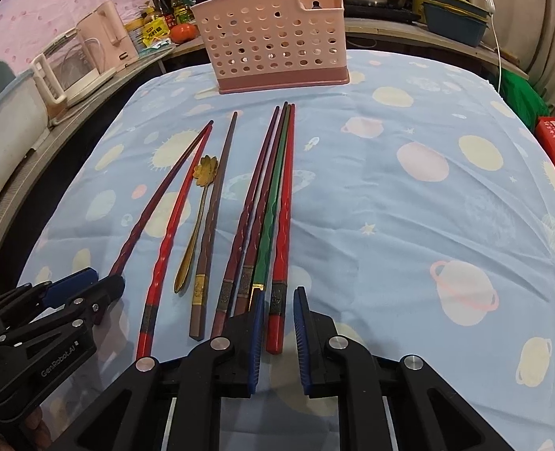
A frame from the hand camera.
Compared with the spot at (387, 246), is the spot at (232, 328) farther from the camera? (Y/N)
N.
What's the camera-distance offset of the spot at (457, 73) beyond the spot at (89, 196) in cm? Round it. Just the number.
5
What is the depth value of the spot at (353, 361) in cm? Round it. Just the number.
6
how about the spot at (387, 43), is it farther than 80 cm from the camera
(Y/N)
N.
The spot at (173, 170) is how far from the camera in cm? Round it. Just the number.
22
